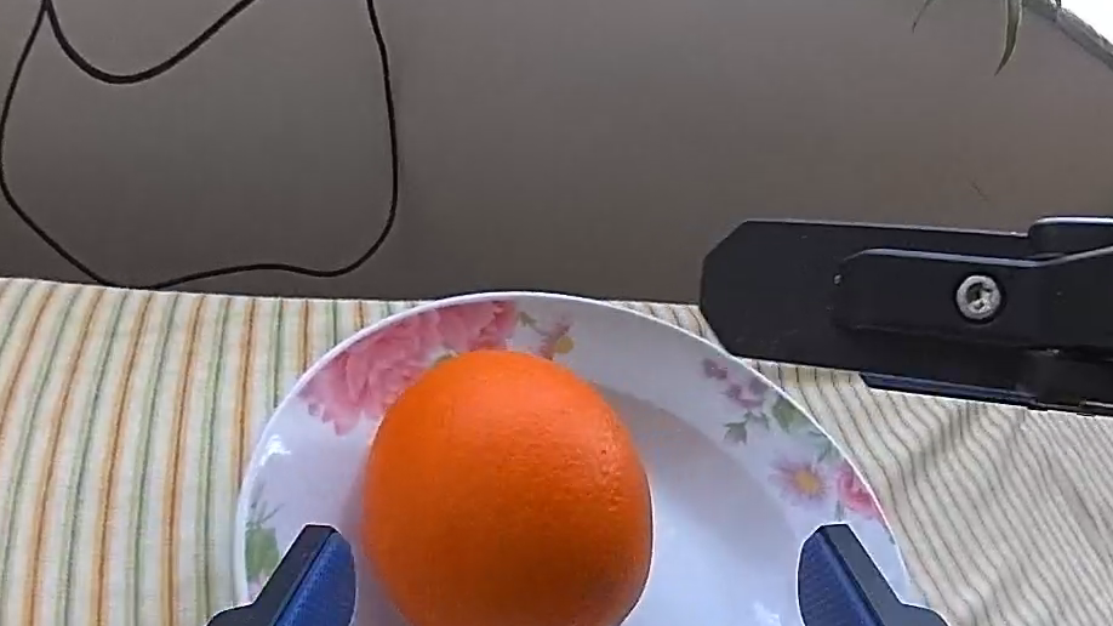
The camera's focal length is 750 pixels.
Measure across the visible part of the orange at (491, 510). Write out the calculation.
True size ~ 6.0 cm
Opposite edges: (363, 510), (650, 510)
Apparent size = 650 - 363 = 287 px
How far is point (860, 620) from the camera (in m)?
0.089
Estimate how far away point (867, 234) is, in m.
0.089
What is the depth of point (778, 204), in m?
0.538
